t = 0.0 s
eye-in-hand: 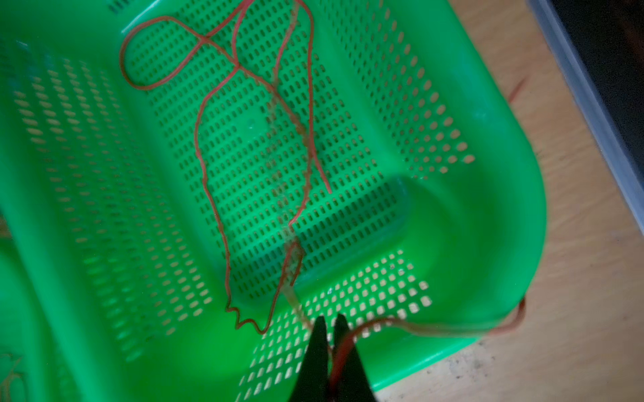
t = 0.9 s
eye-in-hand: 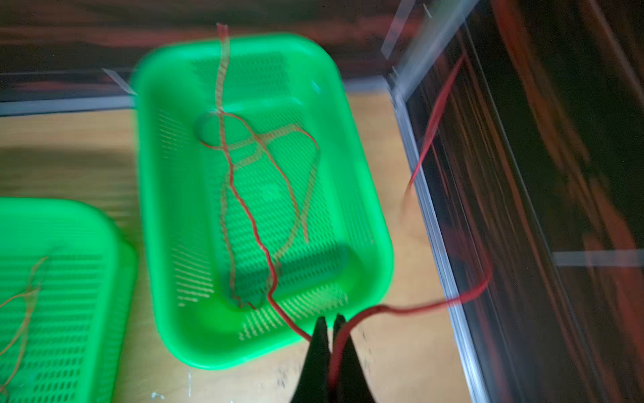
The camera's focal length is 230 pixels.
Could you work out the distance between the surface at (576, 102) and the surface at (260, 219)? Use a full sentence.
The straight-line distance between the surface at (576, 102) and the surface at (260, 219) is 392 mm.
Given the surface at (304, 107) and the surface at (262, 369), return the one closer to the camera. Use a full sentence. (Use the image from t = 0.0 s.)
Looking at the surface at (304, 107) and the surface at (262, 369), the camera sits closer to the surface at (262, 369).
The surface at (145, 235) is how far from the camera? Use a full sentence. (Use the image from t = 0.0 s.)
The camera sees the surface at (145, 235) at a depth of 184 mm.
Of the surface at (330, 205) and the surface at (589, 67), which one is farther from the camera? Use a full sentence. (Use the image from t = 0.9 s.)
Ranking the surface at (589, 67) and the surface at (330, 205) by depth, the farther comes out as the surface at (330, 205).
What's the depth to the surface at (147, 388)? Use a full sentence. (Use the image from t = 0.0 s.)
Seen from the camera, the surface at (147, 388) lies at a depth of 138 mm.
